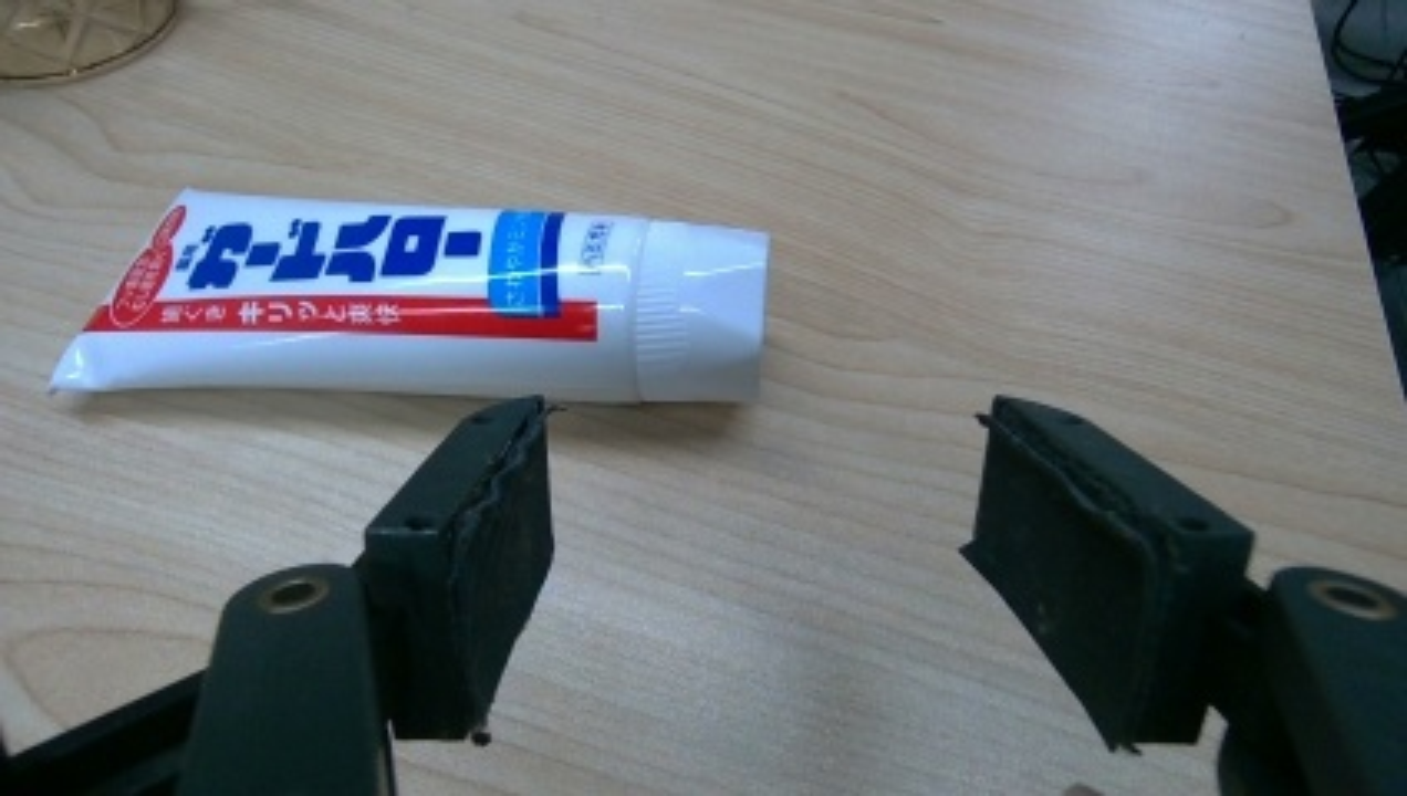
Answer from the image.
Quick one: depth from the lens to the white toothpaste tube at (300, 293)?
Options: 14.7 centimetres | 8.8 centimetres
14.7 centimetres
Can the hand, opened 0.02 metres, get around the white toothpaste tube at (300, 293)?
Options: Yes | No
No
